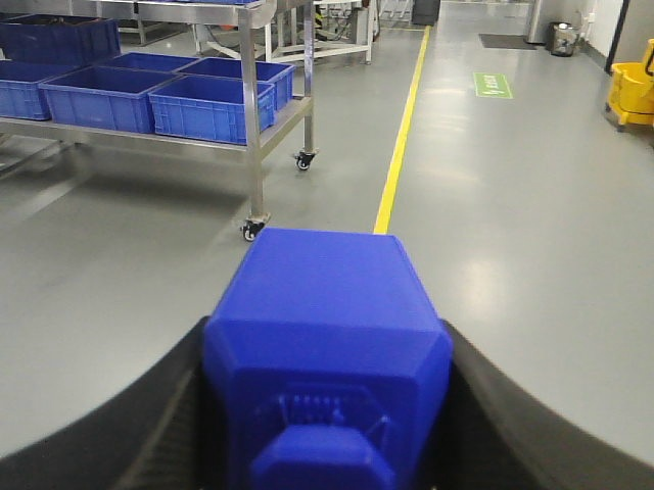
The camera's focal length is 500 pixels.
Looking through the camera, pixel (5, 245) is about 2.0 m away.
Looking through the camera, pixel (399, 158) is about 2.8 m away.
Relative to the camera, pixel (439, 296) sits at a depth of 1.8 m.
